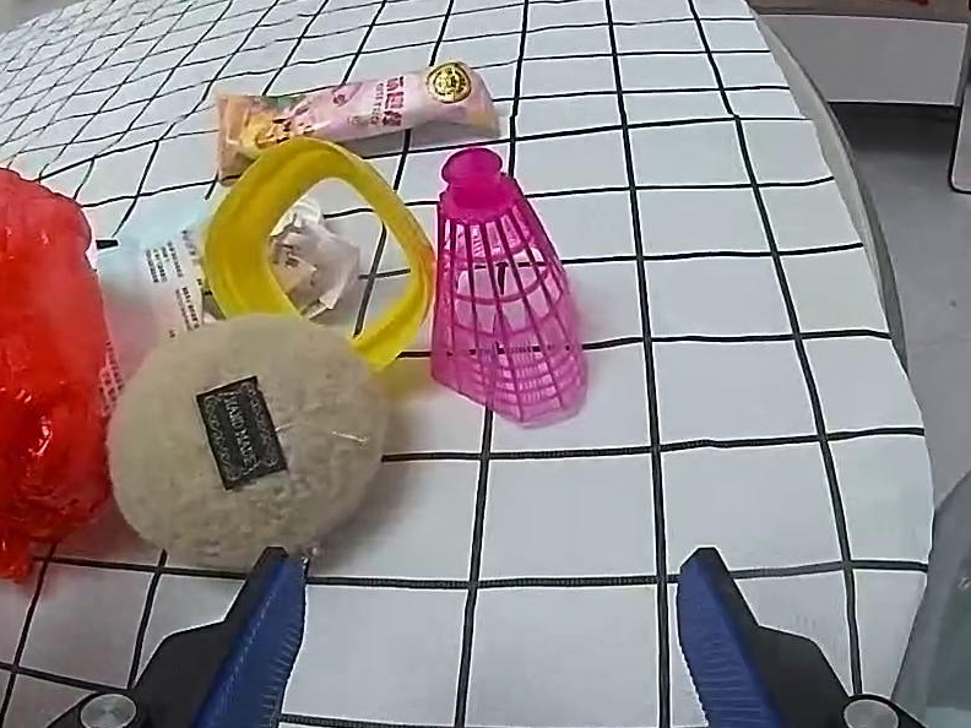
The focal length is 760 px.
Moving the pink plastic shuttlecock over to the yellow container at [243, 283] requires a horizontal shift in the frame to the left.
For horizontal centring in the image, the beige round ball has to move to the right.
In this shot, the vertical image direction of the yellow container at [243, 283] with respect to the beige round ball is up.
